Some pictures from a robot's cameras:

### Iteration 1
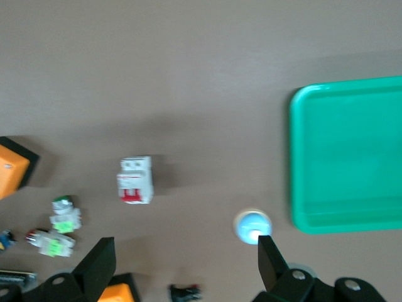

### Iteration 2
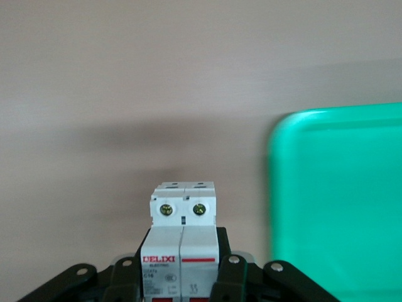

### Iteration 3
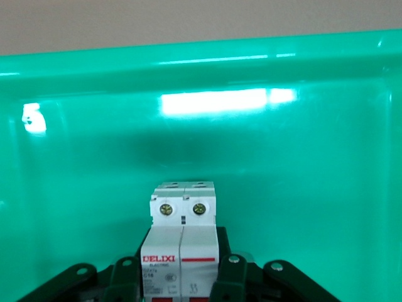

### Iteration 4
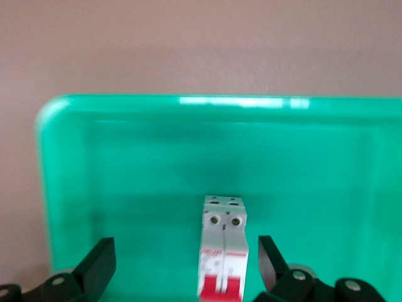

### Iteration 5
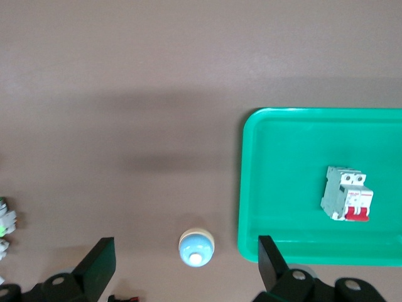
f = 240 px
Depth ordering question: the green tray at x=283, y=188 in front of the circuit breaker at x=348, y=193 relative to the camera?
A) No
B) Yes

A

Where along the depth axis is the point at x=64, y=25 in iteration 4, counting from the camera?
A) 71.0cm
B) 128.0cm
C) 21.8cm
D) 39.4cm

C

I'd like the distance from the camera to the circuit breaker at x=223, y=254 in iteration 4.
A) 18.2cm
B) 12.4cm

A

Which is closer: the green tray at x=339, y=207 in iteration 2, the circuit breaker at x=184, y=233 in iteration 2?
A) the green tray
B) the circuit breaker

B

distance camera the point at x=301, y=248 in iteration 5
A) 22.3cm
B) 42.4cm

B

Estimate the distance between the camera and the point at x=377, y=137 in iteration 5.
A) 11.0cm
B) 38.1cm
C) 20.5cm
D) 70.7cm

B

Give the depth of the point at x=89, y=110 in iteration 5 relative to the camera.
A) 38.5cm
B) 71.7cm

A

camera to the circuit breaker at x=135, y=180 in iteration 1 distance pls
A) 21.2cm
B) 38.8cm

B

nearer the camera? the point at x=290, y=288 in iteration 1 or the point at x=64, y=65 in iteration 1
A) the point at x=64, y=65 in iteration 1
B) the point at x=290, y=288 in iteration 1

B

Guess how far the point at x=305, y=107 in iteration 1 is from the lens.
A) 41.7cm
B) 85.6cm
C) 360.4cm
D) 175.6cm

A

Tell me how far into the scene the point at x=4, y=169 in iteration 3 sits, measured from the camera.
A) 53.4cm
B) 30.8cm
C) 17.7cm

C

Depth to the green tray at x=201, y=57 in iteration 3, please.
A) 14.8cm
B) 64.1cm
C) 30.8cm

A

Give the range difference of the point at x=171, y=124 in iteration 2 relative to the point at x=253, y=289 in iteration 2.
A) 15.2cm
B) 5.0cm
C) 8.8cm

A

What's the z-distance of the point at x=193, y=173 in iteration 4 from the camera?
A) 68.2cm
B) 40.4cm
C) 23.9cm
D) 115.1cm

C

